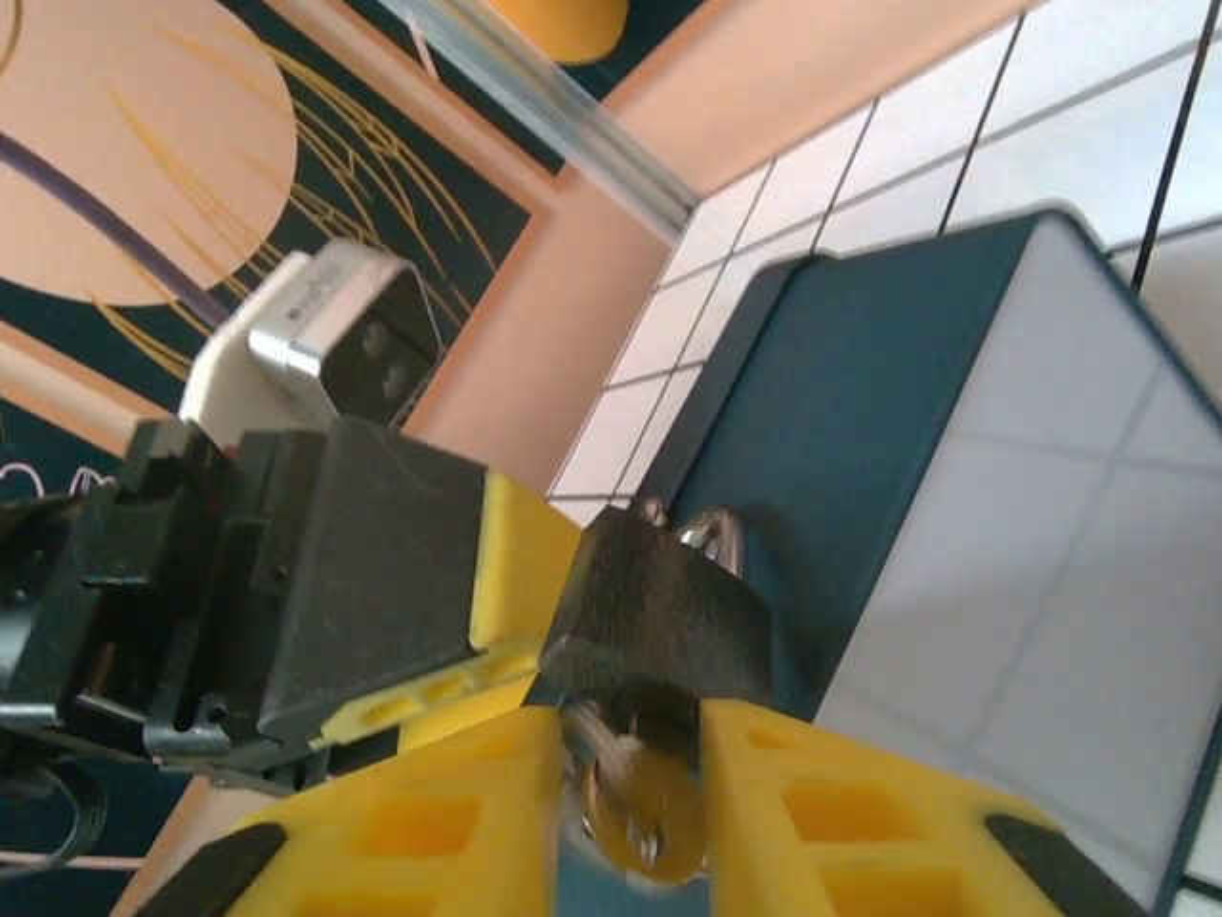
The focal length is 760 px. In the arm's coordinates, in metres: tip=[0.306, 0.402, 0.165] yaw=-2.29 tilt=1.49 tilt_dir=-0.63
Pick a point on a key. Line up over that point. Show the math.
Key: at (648, 812)
Going straight down, the gripper lands at: (627, 745)
Error right in the picture ≈ -0.003 m
Error up in the picture ≈ -0.006 m
Picture right, in the arm's axes = (cos(yaw), sin(yaw)) = (cos(-2.29), sin(-2.29)) = (-0.659, -0.752)
Picture up, in the arm's axes = (-sin(yaw), cos(yaw)) = (0.752, -0.659)
Move = error right × picture right + error up × picture up = -0.003 × (-0.659, -0.752) + (-0.006) × (0.752, -0.659) = (-0.003, 0.006) m
New position = tip + move = (0.306, 0.402) + (-0.003, 0.006) = (0.303, 0.408) m
Length of the move = √((-0.003)² + 0.006²) = 0.007 m
Lined up before the move (within 0.02 m)? 0.007 < 0.02, so yes
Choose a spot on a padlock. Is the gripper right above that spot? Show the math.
Padlock: at (669, 612)
Going straight down, the gripper lands at: (627, 745)
Error right in the picture ≈ 0.009 m
Error up in the picture ≈ 0.015 m
Picture right, in the arm's axes = (cos(yaw), sin(yaw)) = (cos(-2.29), sin(-2.29)) = (-0.659, -0.752)
Picture up, in the arm's axes = (-sin(yaw), cos(yaw)) = (0.752, -0.659)
Move = error right × picture right + error up × picture up = 0.009 × (-0.659, -0.752) + 0.015 × (0.752, -0.659) = (0.005, -0.017) m
New position = tip + move = (0.306, 0.402) + (0.005, -0.017) = (0.311, 0.385) m
Length of the move = √(0.005² + (-0.017)²) = 0.018 m
Lined up (within 0.02 m)? 0.018 < 0.02, so yes
